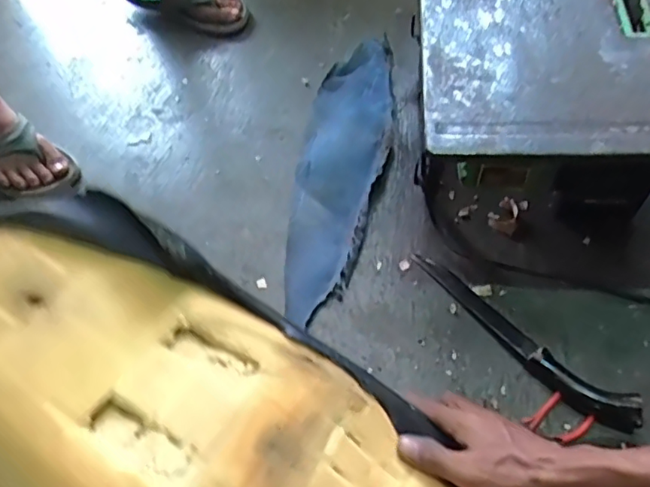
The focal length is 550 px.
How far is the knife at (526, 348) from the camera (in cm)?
63.6
